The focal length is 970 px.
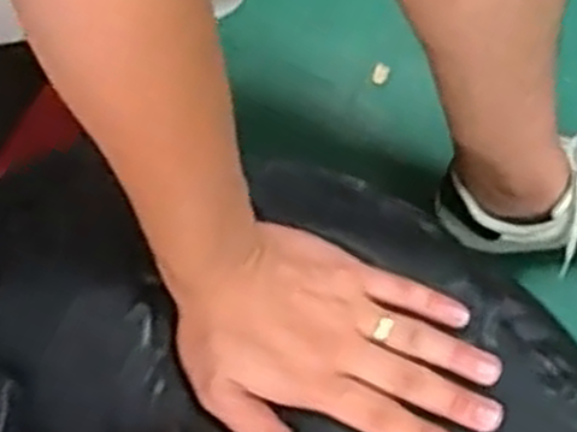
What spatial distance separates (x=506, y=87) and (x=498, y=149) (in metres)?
0.06

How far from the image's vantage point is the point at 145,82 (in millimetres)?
441

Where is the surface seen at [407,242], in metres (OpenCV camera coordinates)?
(0.074, 0.016, 0.591)

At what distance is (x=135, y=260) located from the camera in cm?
60.8

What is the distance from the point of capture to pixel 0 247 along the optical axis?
0.61m

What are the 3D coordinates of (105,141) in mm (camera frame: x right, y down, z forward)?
(-82, -35, 476)

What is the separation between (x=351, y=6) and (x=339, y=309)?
0.37 meters

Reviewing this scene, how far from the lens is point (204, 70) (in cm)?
45.6

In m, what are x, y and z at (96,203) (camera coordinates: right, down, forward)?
(-0.112, -0.008, 0.627)

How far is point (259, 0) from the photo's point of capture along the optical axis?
2.802ft

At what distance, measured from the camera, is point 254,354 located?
0.55 m

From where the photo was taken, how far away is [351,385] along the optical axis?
54.6 cm

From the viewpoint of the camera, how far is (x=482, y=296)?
0.57 meters

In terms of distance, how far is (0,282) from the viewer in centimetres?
60.3
